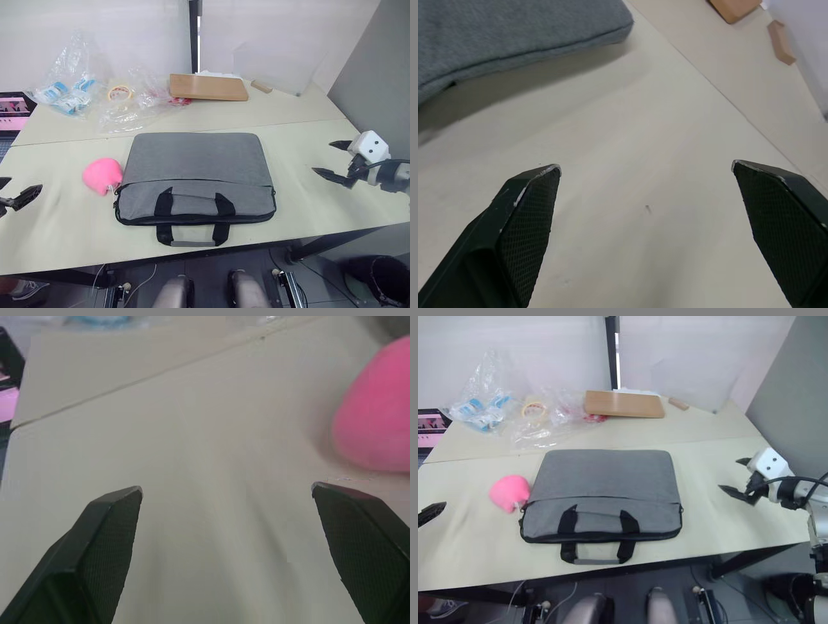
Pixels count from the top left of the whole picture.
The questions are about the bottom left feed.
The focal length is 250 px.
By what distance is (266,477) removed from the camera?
0.199m

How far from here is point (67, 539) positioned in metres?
0.060

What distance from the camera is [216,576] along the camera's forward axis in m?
0.157

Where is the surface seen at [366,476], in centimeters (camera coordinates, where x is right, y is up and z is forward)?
(12.1, -0.5, 18.7)

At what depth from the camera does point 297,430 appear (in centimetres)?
22.3

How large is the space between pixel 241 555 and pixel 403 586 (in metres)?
0.115

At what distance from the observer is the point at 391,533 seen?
61 mm

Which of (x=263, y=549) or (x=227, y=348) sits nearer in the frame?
(x=263, y=549)

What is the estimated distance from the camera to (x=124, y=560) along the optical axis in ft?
0.262

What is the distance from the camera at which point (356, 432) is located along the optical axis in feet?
0.559

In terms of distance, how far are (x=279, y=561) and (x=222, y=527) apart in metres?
0.044

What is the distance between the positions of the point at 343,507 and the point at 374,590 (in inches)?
0.93

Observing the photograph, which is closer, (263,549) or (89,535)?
(89,535)

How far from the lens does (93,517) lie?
0.067m

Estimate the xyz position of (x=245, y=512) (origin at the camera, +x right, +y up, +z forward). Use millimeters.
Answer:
(29, -31, 184)

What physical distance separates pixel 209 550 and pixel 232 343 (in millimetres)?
267

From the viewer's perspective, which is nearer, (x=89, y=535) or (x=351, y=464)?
(x=89, y=535)
